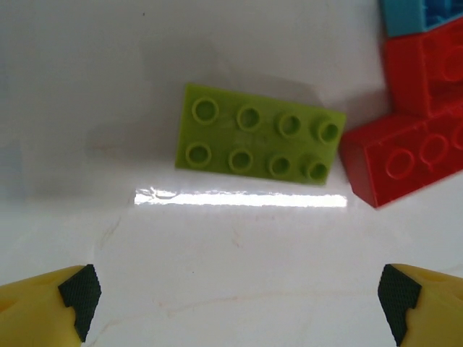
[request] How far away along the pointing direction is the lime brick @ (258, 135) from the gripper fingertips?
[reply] Approx. 3.3 centimeters
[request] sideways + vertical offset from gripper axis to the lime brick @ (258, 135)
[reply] 0.8 centimeters to the right / 3.8 centimeters up
